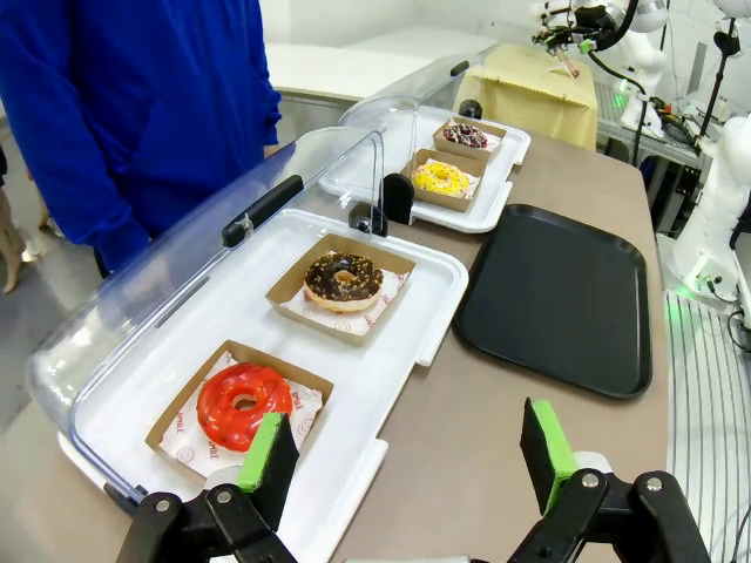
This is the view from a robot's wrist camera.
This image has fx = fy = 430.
Operator: If a torch held at the camera lights two identical objects, which ends up lit more weakly, the red donut seen at x=228, y=425 or the yellow donut seen at x=444, y=178?
Robot: the yellow donut
Operator: Rotating the picture 90 degrees counterclockwise, which would sit farther left, the dark sprinkled donut seen at x=467, y=135 or the red donut seen at x=228, y=425?
Robot: the dark sprinkled donut
Operator: Is the black tray seen at x=554, y=304 farther from the left or right edge of the photo?
Robot: left
Operator: From the camera's view, the dark sprinkled donut seen at x=467, y=135 is on which side of the red donut seen at x=228, y=425: right or left?
Robot: right
Operator: Told to pick the object farther left in the photo, which should the robot choose: the yellow donut seen at x=444, y=178 or the red donut seen at x=228, y=425?
Robot: the red donut
Operator: Using the usual image convention with the origin at the top-left corner, which has a smaller row index: the red donut seen at x=228, y=425 or the dark sprinkled donut seen at x=467, y=135?
Robot: the dark sprinkled donut
